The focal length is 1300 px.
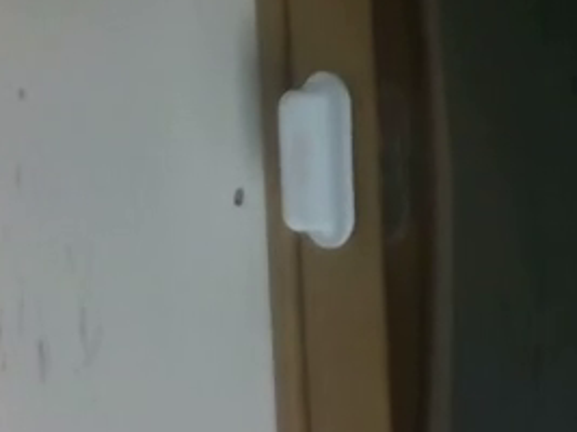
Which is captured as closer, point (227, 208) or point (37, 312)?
point (37, 312)

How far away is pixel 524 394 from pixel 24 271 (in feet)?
0.348

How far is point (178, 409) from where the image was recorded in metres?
0.297

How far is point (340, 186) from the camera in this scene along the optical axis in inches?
11.80

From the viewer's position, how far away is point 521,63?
0.269m

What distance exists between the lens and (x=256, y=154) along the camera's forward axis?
321mm

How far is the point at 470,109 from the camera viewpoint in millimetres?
279

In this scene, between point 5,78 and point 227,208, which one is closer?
point 5,78

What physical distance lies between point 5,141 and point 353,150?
3.11 inches

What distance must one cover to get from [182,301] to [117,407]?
0.030m

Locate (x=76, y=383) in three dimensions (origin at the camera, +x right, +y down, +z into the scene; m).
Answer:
(-0.044, 0.035, 0.276)

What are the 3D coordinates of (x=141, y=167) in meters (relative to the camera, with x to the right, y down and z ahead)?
(-0.032, -0.011, 0.293)

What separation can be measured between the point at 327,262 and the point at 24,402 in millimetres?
79

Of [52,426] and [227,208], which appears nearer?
[52,426]

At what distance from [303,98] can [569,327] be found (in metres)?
0.082

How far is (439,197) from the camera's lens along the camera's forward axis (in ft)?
0.937

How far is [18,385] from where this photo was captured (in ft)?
0.868

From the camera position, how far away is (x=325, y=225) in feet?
0.984

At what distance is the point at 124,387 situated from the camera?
0.936ft

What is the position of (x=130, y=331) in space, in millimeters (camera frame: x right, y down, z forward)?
(-34, 25, 287)

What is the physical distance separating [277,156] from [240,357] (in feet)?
0.162
